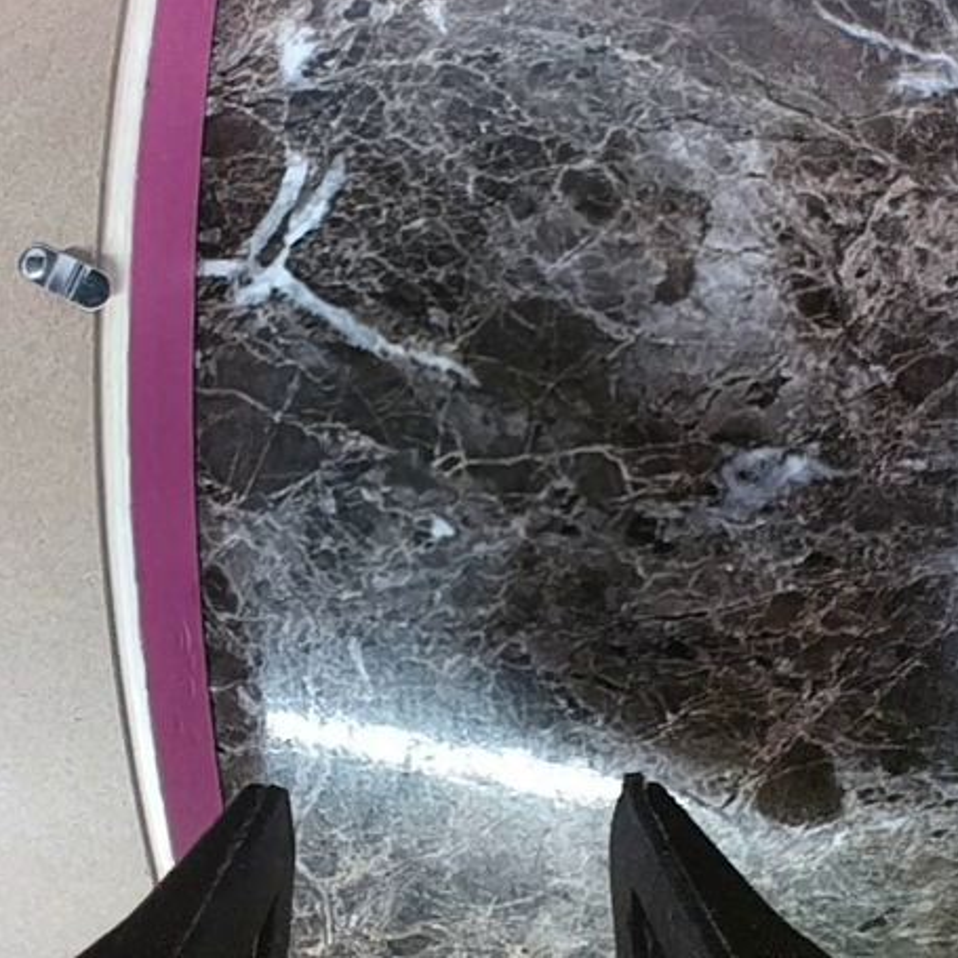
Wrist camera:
the small metal clip above/below tool axis (wrist cam) (inches) ... 2.6 up
lateral gap to the small metal clip (inches) ... 2.8 to the left
